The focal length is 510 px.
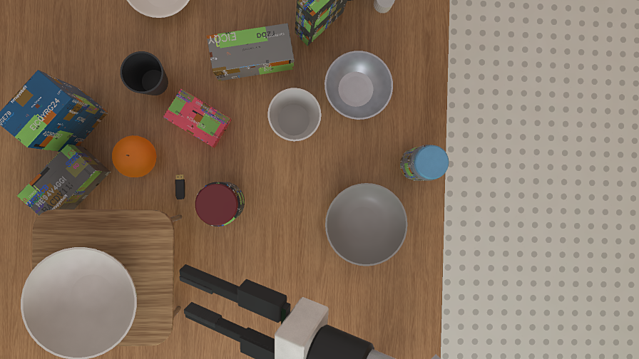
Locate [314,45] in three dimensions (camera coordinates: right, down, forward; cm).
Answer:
(-0.9, -25.0, 95.3)

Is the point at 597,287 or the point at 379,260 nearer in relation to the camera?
the point at 379,260

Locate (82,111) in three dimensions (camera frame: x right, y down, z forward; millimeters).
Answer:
(-386, -111, 830)

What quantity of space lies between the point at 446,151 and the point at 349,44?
1067mm

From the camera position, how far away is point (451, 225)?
6.315 ft

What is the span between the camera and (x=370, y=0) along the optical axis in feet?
3.151

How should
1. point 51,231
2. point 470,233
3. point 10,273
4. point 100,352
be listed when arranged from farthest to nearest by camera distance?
point 470,233, point 10,273, point 51,231, point 100,352

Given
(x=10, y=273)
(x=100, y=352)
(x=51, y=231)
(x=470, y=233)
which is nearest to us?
(x=100, y=352)

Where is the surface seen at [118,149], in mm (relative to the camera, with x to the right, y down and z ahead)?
(-341, -52, 866)

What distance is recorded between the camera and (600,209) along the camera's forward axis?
196.5 centimetres

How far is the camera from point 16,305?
2.999 ft

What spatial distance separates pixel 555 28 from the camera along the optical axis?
6.417 ft

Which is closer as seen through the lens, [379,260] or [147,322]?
[147,322]

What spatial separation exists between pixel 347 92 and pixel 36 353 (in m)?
0.736

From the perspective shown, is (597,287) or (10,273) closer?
(10,273)

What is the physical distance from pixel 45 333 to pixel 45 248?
124 mm

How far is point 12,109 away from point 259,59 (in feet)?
1.259

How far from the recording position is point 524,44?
194.7 cm

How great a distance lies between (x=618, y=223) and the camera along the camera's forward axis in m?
1.970

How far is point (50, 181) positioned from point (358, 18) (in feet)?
2.013

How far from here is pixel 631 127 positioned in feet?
6.480

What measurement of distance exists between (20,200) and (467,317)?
61.78 inches

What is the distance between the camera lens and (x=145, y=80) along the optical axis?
927 mm
